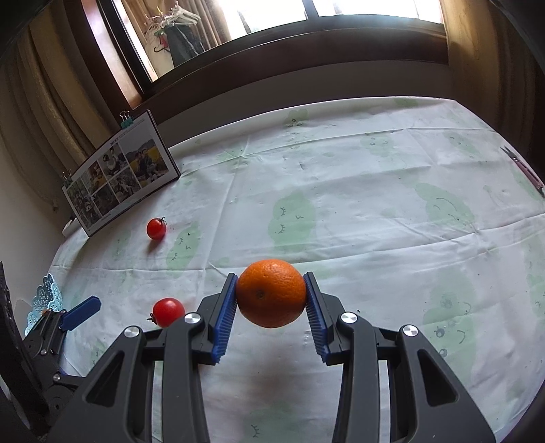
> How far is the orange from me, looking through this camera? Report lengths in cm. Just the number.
9.6
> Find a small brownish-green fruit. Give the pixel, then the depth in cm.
No small brownish-green fruit visible.
